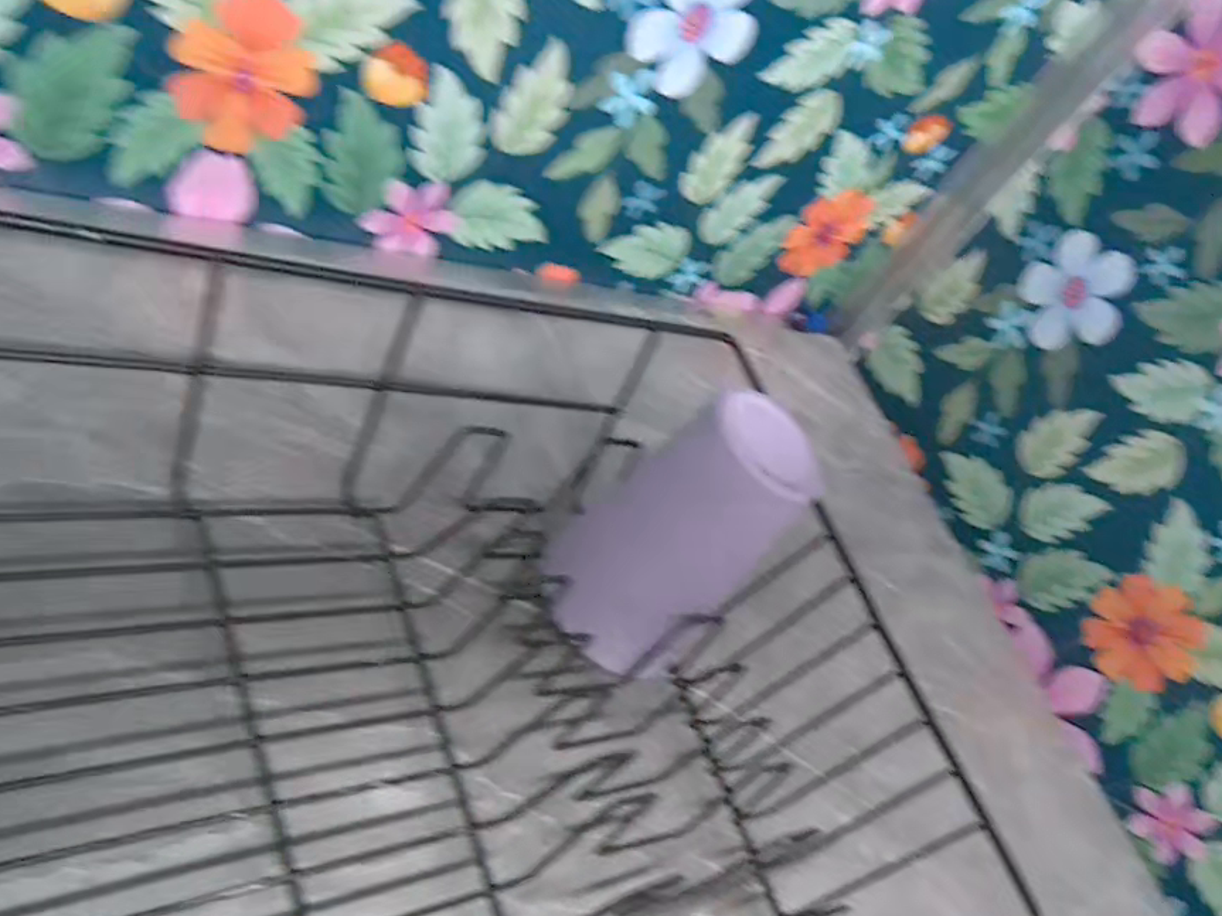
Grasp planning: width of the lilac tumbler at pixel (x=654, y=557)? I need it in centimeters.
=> ~7.1 cm.
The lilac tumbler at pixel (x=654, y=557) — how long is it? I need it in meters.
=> ~0.141 m.
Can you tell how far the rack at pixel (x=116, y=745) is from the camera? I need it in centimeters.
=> ~35.8 cm.
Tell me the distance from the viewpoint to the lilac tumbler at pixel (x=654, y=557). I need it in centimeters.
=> ~43.7 cm.
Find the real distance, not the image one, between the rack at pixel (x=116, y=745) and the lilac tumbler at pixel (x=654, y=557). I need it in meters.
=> ~0.230 m.
